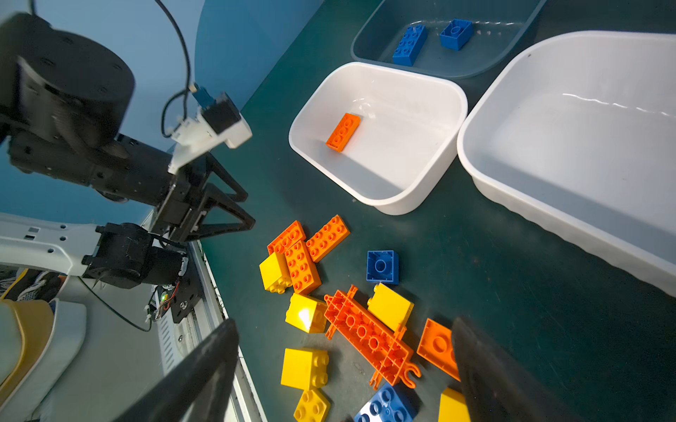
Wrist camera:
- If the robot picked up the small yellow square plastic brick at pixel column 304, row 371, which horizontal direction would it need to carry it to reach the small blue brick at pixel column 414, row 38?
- right
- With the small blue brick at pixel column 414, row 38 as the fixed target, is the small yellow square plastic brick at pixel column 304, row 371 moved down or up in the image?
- up
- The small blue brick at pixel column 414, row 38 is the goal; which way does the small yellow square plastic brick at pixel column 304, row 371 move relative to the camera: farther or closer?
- farther
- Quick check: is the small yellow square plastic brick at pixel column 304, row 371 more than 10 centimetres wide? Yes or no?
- no
